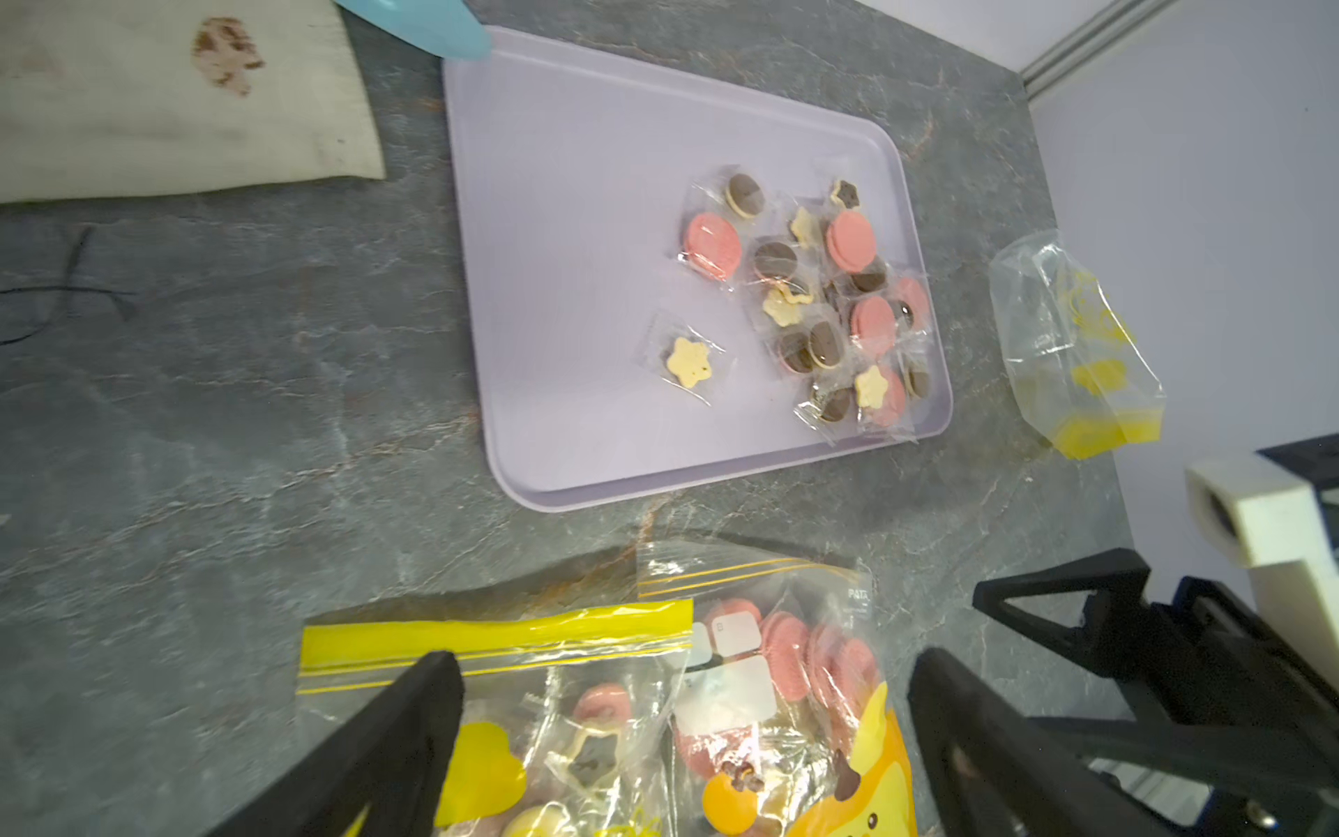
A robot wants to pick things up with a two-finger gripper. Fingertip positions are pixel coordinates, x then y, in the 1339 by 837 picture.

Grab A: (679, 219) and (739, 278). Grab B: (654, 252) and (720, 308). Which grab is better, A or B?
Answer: A

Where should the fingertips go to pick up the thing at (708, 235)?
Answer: [[680, 209], [739, 286]]

